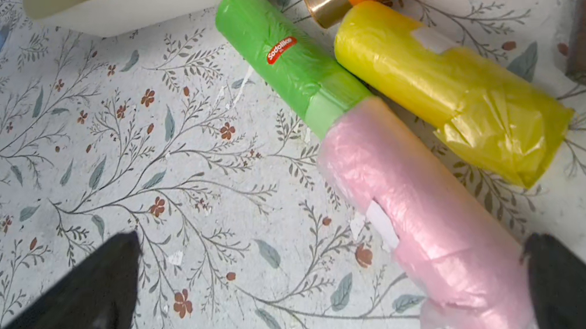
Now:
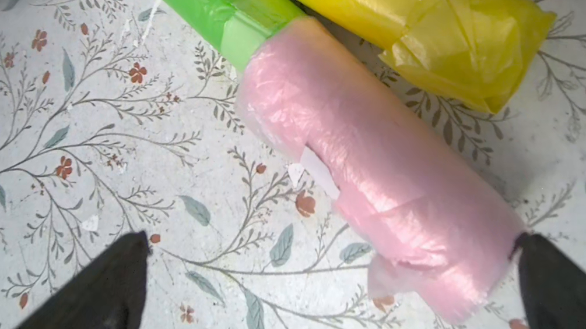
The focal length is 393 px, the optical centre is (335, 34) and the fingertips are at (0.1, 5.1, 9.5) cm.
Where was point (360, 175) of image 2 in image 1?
[417, 226]
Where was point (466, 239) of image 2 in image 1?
[502, 286]
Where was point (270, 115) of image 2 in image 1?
[345, 173]
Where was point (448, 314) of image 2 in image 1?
out of view
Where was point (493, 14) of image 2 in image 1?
[524, 107]
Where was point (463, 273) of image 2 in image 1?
[499, 315]
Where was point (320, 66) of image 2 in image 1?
[386, 137]
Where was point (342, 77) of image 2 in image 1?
[403, 147]
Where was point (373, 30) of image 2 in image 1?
[428, 112]
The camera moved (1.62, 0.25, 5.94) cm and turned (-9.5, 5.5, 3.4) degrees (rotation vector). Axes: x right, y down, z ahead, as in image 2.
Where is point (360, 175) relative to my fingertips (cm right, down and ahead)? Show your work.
Match in image 1: (417, 226)
Lens distortion: small, but non-square pixels can throw off triangulation
Estimated depth ≈ 16.3 cm
Right of the camera ≈ 1.0 cm
Down from the camera ≈ 5.5 cm
From the fingertips = (right, down, depth) − fingertips = (1.0, 5.5, 16.3) − (0.1, 5.1, 9.5) = (0.9, 0.4, 6.8) cm
Between the fingers? no
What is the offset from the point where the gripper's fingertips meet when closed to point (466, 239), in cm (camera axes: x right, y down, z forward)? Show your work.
Match in image 1: (502, 286)
Lens distortion: small, but non-square pixels can throw off triangulation
Estimated depth ≈ 14.4 cm
Right of the camera ≈ 4.8 cm
Down from the camera ≈ 7.0 cm
From the fingertips = (right, down, depth) − fingertips = (4.8, 7.0, 14.4) − (0.1, 5.1, 9.5) = (4.7, 1.9, 4.9) cm
Between the fingers? no
